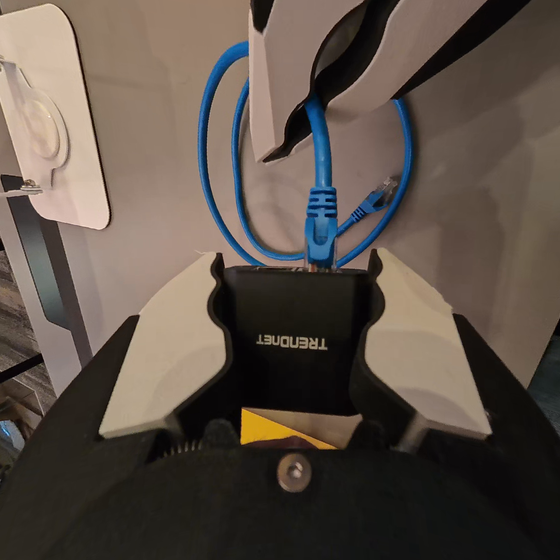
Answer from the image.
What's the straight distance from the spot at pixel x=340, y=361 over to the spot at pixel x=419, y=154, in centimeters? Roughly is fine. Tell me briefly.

Roughly 17 centimeters.

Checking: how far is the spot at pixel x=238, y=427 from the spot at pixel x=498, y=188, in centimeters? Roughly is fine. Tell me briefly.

Somewhere around 21 centimeters.

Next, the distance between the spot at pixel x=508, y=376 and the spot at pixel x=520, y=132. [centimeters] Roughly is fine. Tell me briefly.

They're about 17 centimeters apart.

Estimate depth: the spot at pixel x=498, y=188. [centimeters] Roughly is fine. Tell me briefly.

Maybe 18 centimeters.

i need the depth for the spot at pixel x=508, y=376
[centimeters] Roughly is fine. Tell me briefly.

About 7 centimeters from the camera.

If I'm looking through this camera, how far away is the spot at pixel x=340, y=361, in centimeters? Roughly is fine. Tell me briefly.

The spot at pixel x=340, y=361 sits about 10 centimeters away.

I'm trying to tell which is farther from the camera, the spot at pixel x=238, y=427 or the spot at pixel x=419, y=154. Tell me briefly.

My answer is the spot at pixel x=419, y=154.

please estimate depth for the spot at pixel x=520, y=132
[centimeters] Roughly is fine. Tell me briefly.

About 16 centimeters from the camera.

